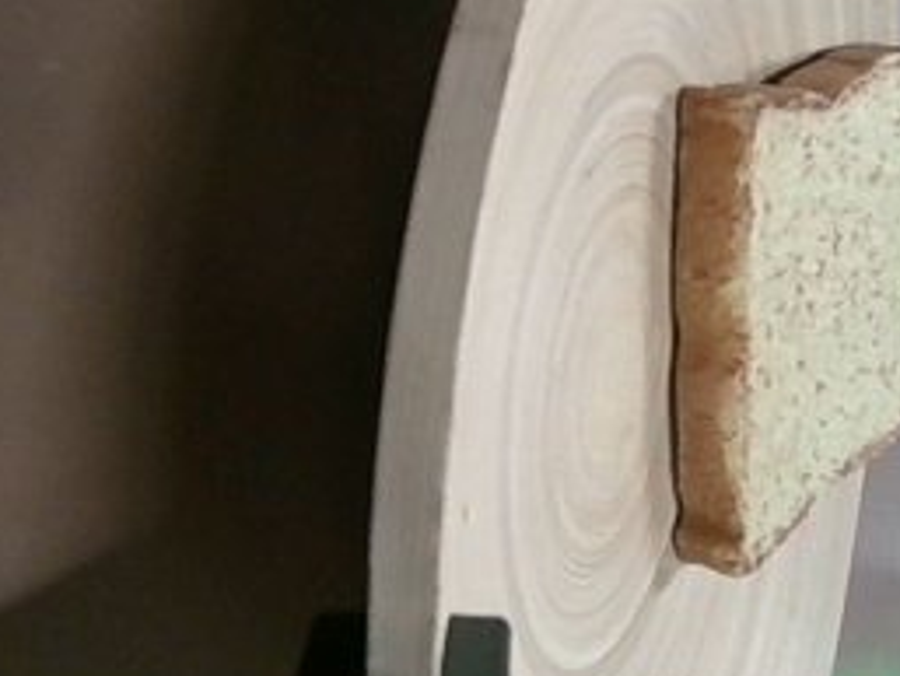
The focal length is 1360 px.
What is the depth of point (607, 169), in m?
0.260
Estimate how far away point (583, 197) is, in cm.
25.0
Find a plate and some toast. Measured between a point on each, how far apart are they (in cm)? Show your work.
Plate: pixel (586, 82), depth ≈ 24.0 cm
Toast: pixel (831, 292), depth ≈ 32.8 cm
Offset across the image ≈ 7.7 cm
Depth offset = 32.8 − 24.0 = 8.8 cm
Distance = √(offset across the image² + depth offset²) = √(7.7² + 8.8²) = 11.7 cm
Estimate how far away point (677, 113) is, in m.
0.290
